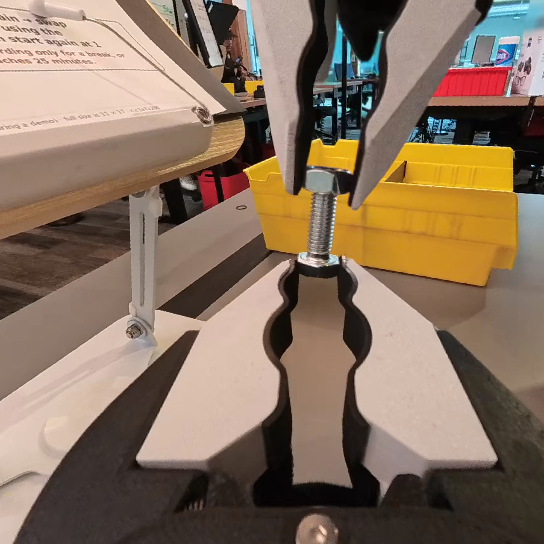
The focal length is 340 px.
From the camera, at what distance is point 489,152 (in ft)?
1.439

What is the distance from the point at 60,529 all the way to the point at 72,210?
0.454 ft

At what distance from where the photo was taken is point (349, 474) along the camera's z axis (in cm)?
18.6

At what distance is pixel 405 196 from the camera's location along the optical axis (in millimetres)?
323

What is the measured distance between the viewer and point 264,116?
9.181 ft

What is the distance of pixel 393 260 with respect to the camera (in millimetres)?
368

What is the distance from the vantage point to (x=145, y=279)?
0.889 feet

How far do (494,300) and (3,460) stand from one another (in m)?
0.400

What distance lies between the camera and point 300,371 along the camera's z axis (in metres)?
0.264

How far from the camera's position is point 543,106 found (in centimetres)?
134.4

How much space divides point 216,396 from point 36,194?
118 millimetres

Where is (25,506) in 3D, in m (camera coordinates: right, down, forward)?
(-0.132, 0.129, 0.199)

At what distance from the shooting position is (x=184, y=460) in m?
0.063

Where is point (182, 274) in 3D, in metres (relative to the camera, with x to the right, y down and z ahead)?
(-0.100, 0.007, 0.426)

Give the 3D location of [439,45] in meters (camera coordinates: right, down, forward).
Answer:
(0.049, -0.065, 0.099)
